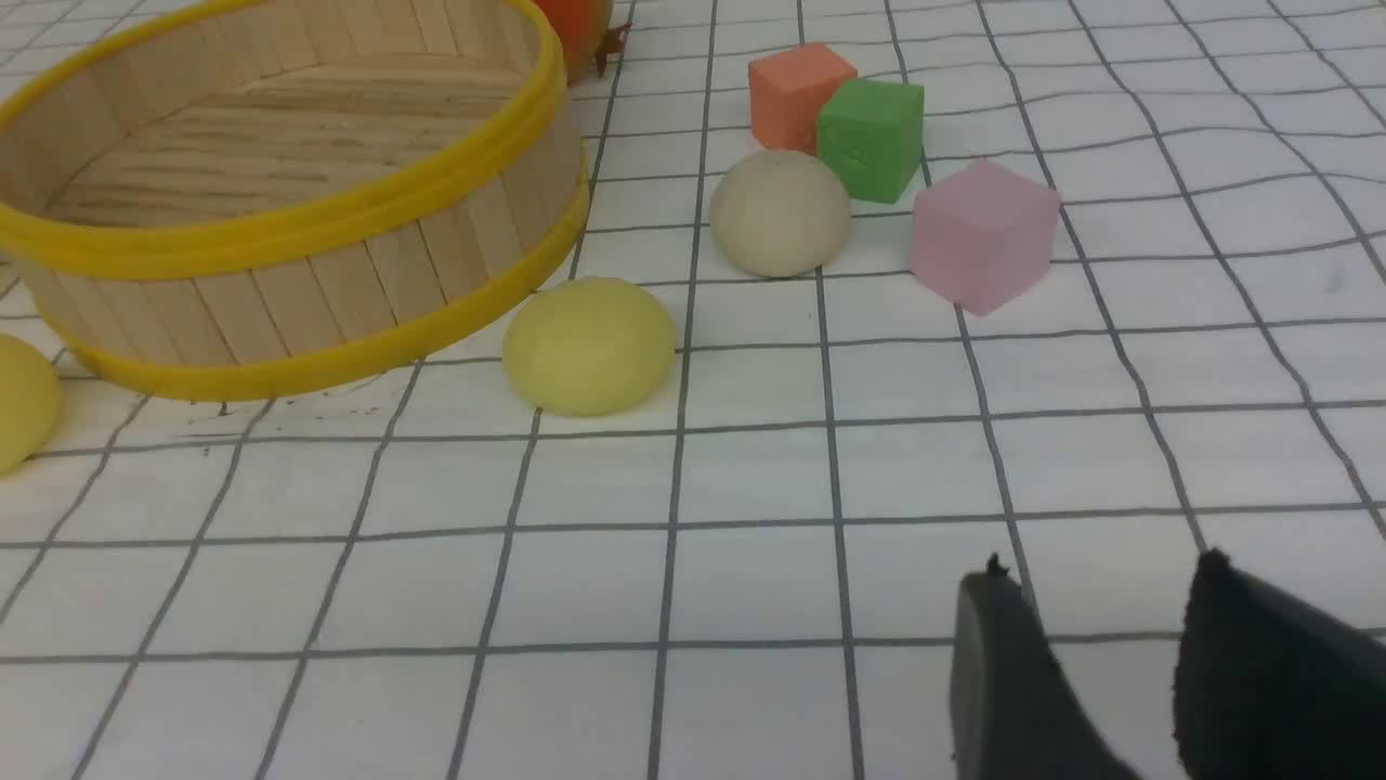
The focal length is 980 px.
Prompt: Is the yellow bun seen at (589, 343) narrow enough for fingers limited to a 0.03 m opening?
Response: No.

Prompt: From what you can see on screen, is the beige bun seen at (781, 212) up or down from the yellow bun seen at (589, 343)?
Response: Up.

